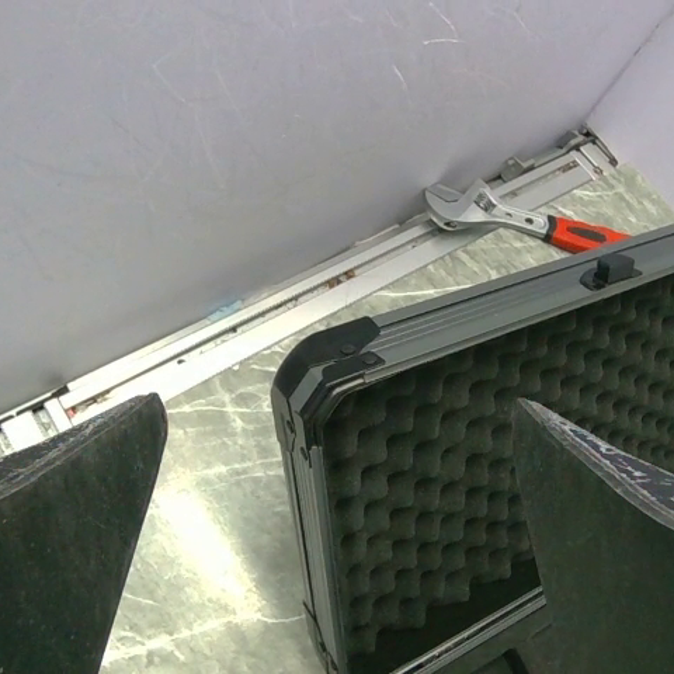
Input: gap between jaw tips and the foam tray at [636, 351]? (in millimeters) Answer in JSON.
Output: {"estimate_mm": 274}
